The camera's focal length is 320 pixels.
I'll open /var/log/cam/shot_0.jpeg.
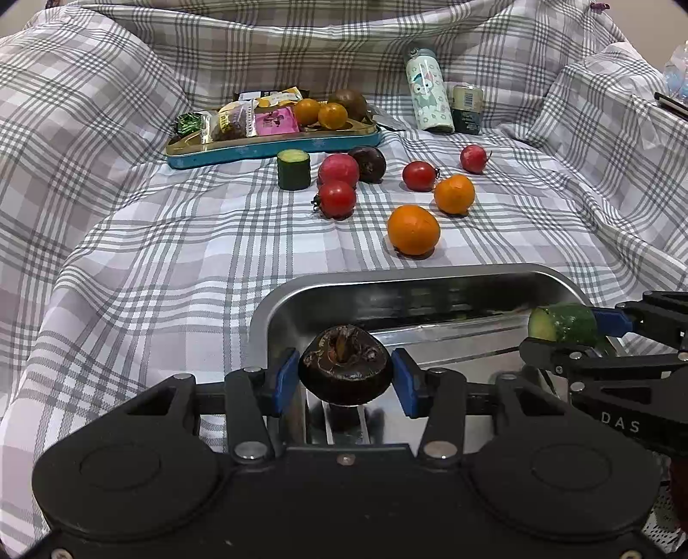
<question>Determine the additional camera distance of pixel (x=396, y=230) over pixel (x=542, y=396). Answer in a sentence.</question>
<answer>The depth of pixel (x=396, y=230) exceeds that of pixel (x=542, y=396) by 16.0 cm.</answer>
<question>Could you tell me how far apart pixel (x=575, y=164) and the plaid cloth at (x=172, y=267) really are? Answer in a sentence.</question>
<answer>The 3D distance between pixel (x=575, y=164) and the plaid cloth at (x=172, y=267) comes to 61.0 cm.</answer>
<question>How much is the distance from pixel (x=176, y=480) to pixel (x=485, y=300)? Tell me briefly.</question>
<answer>Straight-line distance, pixel (x=176, y=480) to pixel (x=485, y=300): 22.6 cm.</answer>
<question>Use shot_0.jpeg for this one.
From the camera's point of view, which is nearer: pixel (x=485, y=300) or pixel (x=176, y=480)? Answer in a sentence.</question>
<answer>In the depth comparison of pixel (x=485, y=300) and pixel (x=176, y=480), the closer one is pixel (x=176, y=480).</answer>
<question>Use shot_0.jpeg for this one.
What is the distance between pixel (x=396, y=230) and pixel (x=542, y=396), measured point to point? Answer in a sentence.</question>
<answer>From pixel (x=396, y=230) to pixel (x=542, y=396) it is 17.6 cm.</answer>
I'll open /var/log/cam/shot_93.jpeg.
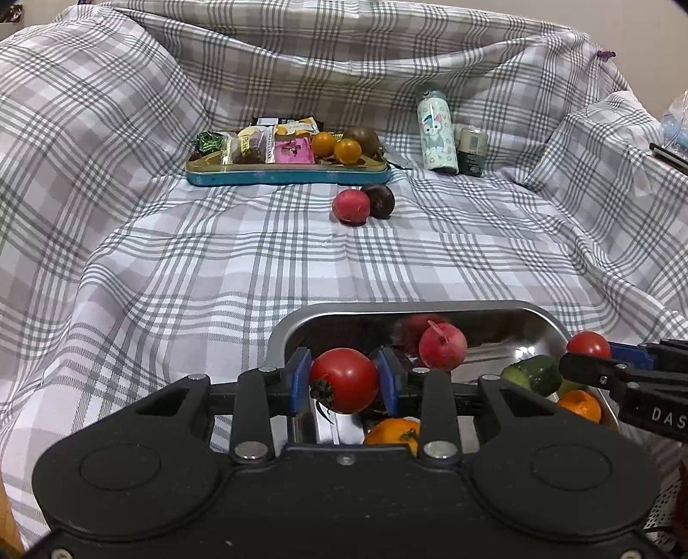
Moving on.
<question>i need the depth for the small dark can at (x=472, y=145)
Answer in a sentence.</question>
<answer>Along the camera's viewing axis, the small dark can at (x=472, y=145) is 53.4 cm out.</answer>
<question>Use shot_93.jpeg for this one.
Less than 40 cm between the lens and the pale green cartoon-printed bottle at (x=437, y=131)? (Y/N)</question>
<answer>N</answer>
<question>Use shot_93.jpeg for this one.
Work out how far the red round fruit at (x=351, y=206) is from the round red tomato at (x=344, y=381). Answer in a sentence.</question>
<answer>The real-world distance between the red round fruit at (x=351, y=206) and the round red tomato at (x=344, y=381) is approximately 23.5 cm.</answer>
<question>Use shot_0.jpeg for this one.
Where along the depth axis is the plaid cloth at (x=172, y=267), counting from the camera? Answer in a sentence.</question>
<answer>Relative to the camera, the plaid cloth at (x=172, y=267) sits at a depth of 22.7 cm.</answer>
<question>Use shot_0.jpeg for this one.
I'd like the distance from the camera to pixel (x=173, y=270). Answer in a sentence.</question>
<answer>Looking through the camera, pixel (x=173, y=270) is about 22.5 cm away.</answer>
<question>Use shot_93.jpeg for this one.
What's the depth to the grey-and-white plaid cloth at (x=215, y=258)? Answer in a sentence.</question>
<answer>The distance between the lens and the grey-and-white plaid cloth at (x=215, y=258) is 27.6 cm.</answer>
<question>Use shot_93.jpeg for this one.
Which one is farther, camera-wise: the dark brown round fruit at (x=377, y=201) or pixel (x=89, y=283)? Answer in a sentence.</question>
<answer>Given the dark brown round fruit at (x=377, y=201) and pixel (x=89, y=283), the farther one from the lens is the dark brown round fruit at (x=377, y=201).</answer>
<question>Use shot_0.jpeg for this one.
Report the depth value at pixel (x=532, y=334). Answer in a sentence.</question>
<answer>The camera sees pixel (x=532, y=334) at a depth of 17.9 cm.</answer>
